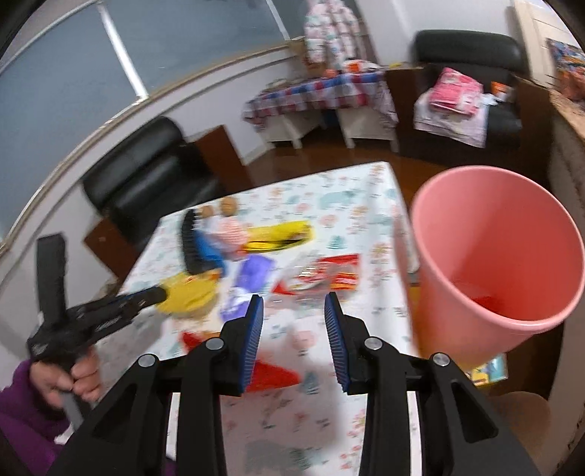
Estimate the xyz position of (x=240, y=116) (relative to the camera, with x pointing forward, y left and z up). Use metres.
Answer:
(1.810, 0.457, 1.073)

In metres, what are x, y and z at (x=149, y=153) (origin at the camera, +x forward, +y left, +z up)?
(1.222, 0.924, 0.552)

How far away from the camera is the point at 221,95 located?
161.4 cm

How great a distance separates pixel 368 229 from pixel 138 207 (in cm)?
141.4

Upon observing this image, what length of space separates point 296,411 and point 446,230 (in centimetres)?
28.1

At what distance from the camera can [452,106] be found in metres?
0.73

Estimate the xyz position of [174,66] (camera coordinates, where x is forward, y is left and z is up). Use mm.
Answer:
(1229, 898, 1307)

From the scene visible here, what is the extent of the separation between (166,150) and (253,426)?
158.2 cm

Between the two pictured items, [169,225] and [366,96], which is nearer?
[169,225]

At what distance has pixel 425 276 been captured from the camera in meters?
0.17

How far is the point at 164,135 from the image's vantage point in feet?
4.14

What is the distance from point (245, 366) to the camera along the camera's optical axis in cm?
7.2

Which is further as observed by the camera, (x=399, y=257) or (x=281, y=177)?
(x=281, y=177)

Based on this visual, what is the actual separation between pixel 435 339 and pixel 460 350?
0.04 metres

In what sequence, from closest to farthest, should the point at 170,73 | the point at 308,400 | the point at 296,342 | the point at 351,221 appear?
the point at 308,400 < the point at 296,342 < the point at 351,221 < the point at 170,73

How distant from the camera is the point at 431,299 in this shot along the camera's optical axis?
7.16 inches

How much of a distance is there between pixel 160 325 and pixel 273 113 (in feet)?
5.92

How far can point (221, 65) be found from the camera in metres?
1.45

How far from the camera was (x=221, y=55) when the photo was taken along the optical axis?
4.706 ft

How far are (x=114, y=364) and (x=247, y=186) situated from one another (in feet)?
3.59

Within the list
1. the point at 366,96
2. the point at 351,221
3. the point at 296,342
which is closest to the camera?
the point at 296,342

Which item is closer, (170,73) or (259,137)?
(170,73)

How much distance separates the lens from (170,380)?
60 mm
